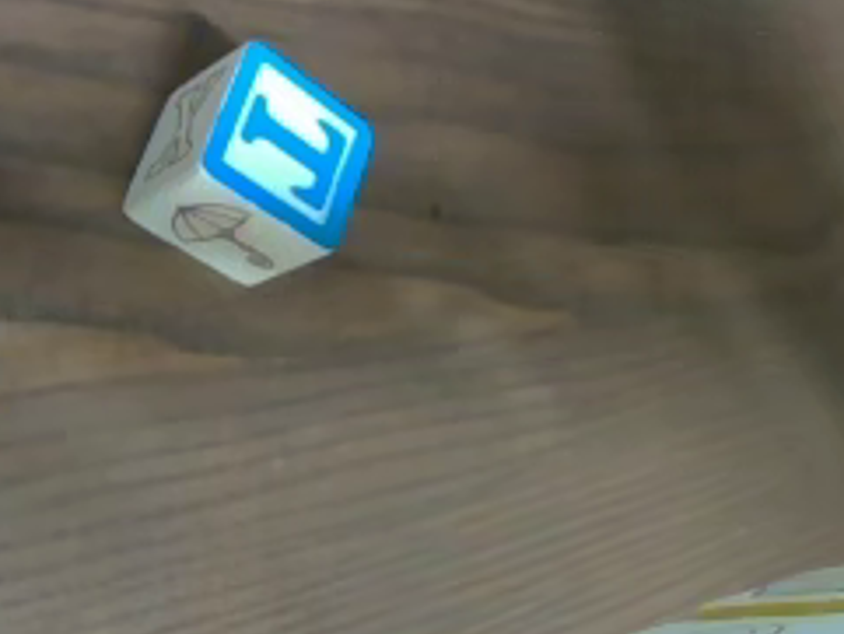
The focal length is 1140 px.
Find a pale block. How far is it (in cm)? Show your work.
Position in the image: (257, 159)
Opposite edges: (162, 112), (347, 218)
Apparent span = √((347 − 162)² + (218 − 112)²) = 213 px
Actual span ≈ 4.1 cm
Depth = focal length × actual span / apparent span = 1140 × 4.1 / 213 = 21.9 cm
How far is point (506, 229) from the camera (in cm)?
28.9
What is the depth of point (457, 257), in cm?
27.6
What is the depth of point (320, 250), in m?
0.211
